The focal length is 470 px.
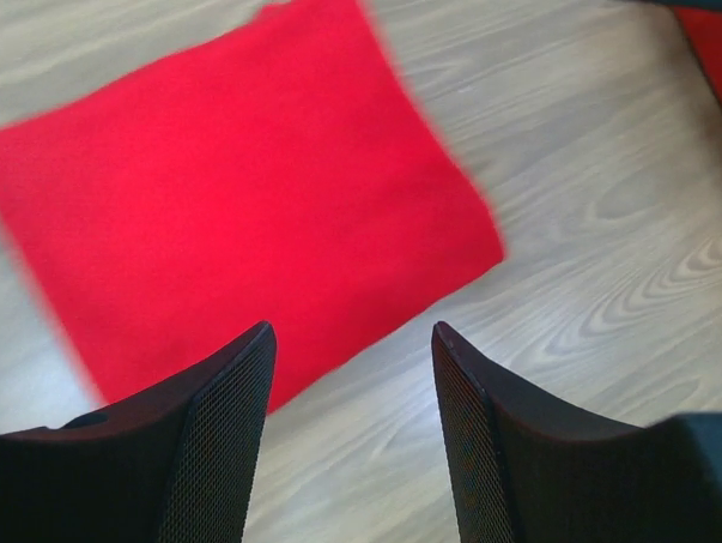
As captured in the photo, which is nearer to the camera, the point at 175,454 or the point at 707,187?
the point at 175,454

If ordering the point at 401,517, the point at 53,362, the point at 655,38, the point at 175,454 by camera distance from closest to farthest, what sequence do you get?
1. the point at 175,454
2. the point at 53,362
3. the point at 401,517
4. the point at 655,38

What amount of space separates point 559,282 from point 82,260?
300 millimetres

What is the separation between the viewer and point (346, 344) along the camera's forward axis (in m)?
0.285

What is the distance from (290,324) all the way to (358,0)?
0.221 meters

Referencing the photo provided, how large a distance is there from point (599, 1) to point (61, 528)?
0.438 m

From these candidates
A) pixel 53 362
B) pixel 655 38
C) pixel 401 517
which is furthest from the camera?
pixel 655 38

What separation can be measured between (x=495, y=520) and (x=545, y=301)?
264 millimetres

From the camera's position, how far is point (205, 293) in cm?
27.2

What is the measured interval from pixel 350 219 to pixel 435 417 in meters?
0.136

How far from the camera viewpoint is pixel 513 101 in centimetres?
33.0

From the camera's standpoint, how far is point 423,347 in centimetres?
29.9

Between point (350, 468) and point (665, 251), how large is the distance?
273 millimetres

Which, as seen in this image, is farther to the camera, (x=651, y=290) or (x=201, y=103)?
(x=651, y=290)

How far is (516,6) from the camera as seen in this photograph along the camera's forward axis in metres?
0.339

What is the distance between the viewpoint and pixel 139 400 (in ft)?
0.283

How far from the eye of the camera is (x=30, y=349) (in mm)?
260

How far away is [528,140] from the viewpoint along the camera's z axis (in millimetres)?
328

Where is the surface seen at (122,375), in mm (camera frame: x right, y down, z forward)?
(-133, 58, 263)

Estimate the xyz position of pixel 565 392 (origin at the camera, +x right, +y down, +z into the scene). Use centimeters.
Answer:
(13.9, 8.2, 31.2)

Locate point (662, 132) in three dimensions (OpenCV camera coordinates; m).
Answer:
(0.230, -0.106, 0.349)

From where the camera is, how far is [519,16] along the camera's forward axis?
1.112 feet

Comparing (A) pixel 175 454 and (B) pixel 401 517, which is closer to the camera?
(A) pixel 175 454
